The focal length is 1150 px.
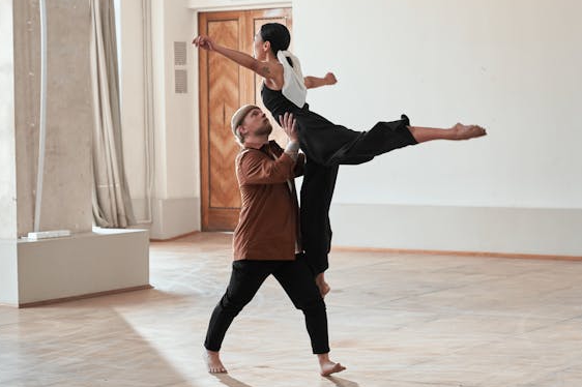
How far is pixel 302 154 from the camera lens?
5388 mm

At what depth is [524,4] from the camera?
1060 centimetres

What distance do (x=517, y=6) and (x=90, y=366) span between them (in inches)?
250

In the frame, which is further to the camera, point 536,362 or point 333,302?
point 333,302

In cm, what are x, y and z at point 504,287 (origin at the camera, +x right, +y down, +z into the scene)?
(159, 70, 856)

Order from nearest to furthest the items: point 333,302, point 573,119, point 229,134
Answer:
point 333,302 < point 573,119 < point 229,134

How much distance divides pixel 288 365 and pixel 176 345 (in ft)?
2.91

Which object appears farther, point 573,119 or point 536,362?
point 573,119

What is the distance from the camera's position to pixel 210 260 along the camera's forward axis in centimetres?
1063

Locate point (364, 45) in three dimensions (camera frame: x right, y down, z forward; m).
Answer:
(0.73, -1.49, 11.48)

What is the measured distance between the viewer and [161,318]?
23.9 feet

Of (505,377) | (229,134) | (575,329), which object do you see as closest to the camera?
(505,377)

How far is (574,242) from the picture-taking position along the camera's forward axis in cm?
1038

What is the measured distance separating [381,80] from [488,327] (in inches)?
199

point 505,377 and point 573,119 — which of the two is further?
point 573,119

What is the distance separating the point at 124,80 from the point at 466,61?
3.87 metres

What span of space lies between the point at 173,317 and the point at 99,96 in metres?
5.29

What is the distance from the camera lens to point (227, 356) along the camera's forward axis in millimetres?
5933

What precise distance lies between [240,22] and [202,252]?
2.90 m

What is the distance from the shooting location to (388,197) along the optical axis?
11.4 m

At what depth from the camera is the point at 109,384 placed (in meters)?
5.31

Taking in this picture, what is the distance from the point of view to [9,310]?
25.2ft

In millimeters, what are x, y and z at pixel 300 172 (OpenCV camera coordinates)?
(46, -99, 5358)
